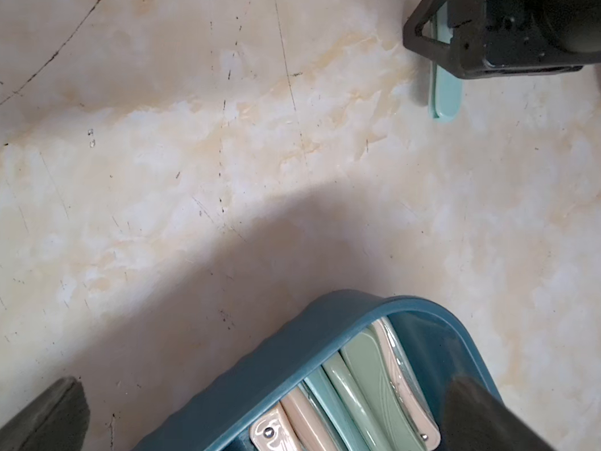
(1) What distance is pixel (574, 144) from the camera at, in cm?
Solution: 32 cm.
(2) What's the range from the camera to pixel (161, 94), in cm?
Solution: 19 cm.
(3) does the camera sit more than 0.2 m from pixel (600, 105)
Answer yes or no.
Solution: Yes.
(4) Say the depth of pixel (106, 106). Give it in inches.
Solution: 7 in.
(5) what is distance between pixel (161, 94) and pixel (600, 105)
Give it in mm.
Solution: 347 mm.
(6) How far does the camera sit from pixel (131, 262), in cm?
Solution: 19 cm.
